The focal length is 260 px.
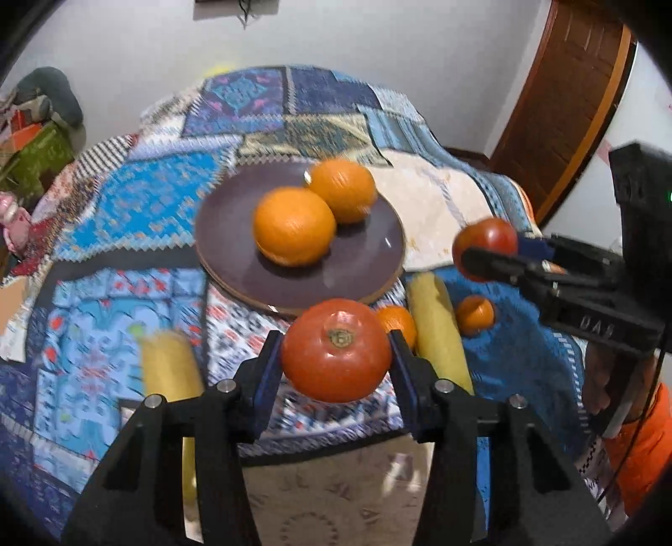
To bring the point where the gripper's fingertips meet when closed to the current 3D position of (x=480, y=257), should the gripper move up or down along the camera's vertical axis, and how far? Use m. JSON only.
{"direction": "up", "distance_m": 0.043}

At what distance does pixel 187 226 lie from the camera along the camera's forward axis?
0.702ft

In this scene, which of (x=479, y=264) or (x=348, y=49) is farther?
(x=348, y=49)

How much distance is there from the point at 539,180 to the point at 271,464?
217.5cm

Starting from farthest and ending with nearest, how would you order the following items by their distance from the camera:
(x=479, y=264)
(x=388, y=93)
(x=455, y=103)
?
1. (x=455, y=103)
2. (x=388, y=93)
3. (x=479, y=264)

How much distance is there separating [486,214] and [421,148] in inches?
10.12

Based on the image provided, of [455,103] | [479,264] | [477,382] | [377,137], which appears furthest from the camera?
[455,103]

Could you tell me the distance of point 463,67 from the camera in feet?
3.857

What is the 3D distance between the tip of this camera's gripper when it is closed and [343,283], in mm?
81

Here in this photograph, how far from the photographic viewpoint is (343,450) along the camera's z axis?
0.403 ft

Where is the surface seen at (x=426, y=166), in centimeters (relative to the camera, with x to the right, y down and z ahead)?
(15.6, -18.4, 41.0)

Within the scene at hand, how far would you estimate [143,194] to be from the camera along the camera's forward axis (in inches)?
9.27

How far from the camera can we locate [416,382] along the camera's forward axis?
79 millimetres

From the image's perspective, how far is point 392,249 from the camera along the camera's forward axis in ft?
0.762

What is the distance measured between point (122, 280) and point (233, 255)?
4.21 inches

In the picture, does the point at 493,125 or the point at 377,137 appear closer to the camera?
the point at 377,137

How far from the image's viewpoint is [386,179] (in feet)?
1.041

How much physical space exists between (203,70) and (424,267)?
1.386 metres

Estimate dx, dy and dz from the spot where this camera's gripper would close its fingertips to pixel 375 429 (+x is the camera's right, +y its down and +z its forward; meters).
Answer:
(0.023, 0.061, 0.003)

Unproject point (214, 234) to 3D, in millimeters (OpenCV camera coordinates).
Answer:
(-104, -31, 199)

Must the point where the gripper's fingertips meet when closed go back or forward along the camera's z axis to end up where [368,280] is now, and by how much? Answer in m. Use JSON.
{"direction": "forward", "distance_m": 0.078}

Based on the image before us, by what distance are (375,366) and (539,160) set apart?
7.091ft

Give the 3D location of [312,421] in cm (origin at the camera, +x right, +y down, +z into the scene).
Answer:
(-1.5, 8.8, 13.2)

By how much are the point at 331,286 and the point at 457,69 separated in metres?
1.859

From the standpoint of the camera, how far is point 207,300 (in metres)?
0.174

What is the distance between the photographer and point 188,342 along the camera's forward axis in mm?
138

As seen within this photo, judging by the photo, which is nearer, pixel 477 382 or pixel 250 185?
pixel 477 382
